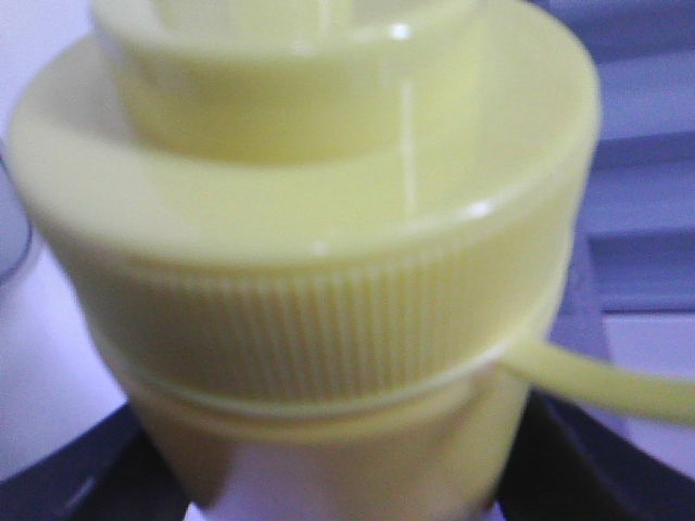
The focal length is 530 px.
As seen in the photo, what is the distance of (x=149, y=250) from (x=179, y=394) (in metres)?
0.022

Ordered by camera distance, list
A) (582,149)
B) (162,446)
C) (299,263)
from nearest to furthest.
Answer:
(299,263)
(162,446)
(582,149)

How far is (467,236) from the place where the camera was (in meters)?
0.061

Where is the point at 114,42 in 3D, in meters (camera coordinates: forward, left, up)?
(0.068, 0.029, 0.026)

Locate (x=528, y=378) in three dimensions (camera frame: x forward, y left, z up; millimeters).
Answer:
(71, -24, -17)

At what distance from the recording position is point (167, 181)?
0.201ft

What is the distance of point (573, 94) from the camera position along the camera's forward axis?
17.6cm

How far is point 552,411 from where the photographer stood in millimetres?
79

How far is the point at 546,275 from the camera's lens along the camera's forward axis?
0.085m

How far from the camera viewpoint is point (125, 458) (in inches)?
2.88

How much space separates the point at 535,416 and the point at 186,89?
68 millimetres

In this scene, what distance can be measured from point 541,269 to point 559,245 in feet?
0.064

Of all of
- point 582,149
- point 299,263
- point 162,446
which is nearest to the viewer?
point 299,263

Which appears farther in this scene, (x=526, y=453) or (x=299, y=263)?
(x=526, y=453)

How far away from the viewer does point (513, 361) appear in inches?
2.77

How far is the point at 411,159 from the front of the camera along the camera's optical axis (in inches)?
2.64

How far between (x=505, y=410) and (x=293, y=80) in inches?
2.13

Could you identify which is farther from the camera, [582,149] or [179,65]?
[582,149]

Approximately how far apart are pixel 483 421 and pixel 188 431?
0.131 ft

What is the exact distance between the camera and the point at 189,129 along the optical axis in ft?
0.214

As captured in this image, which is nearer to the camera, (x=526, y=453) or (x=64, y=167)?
(x=64, y=167)

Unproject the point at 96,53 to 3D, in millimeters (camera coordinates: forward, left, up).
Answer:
(81, 37, 29)

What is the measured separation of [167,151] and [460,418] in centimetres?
5.1
